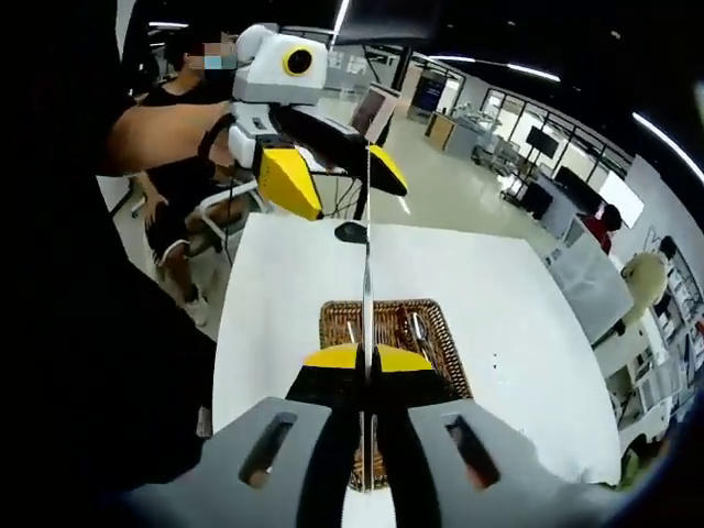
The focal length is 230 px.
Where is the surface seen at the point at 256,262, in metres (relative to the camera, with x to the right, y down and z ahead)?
(-0.251, 0.039, 0.505)

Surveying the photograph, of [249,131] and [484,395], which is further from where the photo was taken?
[484,395]

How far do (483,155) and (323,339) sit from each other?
538.2 centimetres

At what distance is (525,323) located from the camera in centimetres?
56.6

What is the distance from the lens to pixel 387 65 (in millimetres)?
4594

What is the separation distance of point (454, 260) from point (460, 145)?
462.0 centimetres

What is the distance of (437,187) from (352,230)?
2.901 meters

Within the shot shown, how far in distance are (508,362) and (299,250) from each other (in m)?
0.614

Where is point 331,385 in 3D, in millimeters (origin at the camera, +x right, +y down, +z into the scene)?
(-12, 51, 73)

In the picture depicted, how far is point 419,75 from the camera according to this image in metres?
4.754

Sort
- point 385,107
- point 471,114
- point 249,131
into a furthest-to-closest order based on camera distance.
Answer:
1. point 471,114
2. point 385,107
3. point 249,131

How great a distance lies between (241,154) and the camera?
5.28 inches

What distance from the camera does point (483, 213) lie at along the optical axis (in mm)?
3026

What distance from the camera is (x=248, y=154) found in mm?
133

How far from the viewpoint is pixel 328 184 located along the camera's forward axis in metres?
2.368

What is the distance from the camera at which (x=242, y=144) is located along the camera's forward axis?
0.435 ft

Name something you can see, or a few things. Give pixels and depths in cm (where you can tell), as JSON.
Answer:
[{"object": "wicker cutlery tray", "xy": [336, 322], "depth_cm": 44.3}, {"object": "white table", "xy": [495, 297], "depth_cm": 62.0}, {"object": "knife", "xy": [366, 253]}, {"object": "person", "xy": [66, 275]}]

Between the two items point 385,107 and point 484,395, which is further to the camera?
point 385,107
